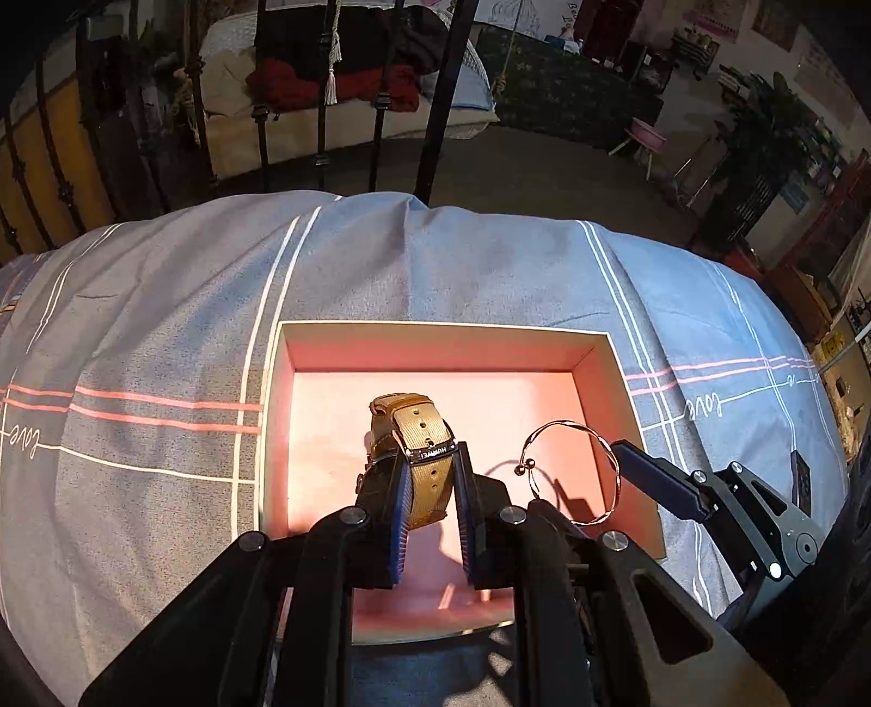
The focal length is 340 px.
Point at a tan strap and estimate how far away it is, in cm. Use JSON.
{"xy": [409, 426], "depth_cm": 11.3}
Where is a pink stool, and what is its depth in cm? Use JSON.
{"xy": [639, 131], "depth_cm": 173.1}
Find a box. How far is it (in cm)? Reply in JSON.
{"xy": [494, 381], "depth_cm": 21.7}
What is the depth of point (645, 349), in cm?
26.4
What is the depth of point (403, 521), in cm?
8.7
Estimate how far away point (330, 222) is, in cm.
24.9
